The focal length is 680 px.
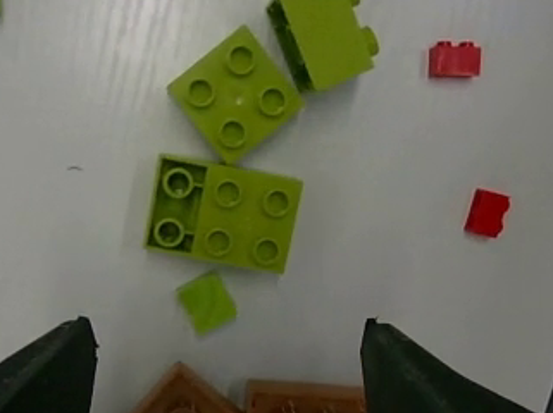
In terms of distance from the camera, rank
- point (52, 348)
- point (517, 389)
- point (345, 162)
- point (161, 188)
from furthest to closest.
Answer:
point (517, 389)
point (345, 162)
point (161, 188)
point (52, 348)

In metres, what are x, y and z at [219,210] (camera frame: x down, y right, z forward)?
(0.002, -0.018, 0.218)

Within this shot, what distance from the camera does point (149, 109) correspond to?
0.23 m

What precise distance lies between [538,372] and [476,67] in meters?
0.12

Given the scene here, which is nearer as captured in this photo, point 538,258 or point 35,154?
point 35,154

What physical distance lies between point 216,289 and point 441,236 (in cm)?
8.5

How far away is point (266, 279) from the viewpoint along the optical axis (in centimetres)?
24.2

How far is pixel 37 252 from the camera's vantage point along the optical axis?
23.0 cm

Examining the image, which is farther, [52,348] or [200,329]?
[200,329]

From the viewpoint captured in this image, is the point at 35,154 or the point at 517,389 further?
the point at 517,389

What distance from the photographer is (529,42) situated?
24.3cm

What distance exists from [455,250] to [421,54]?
71 millimetres

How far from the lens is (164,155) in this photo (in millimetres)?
214

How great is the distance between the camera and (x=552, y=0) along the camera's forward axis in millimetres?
242

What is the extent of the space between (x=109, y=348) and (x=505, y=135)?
0.529ft

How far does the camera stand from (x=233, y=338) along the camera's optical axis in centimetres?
24.3

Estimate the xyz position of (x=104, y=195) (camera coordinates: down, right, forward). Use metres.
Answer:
(-0.004, -0.059, 0.230)

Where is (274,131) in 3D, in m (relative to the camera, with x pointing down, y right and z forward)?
(-0.026, -0.001, 0.235)

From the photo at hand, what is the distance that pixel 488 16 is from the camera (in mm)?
239

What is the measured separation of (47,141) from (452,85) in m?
0.14

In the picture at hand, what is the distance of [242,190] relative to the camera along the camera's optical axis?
21.4 cm

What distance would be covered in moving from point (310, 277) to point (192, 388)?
0.190 feet

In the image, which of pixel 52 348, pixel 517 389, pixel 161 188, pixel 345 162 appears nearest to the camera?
pixel 52 348
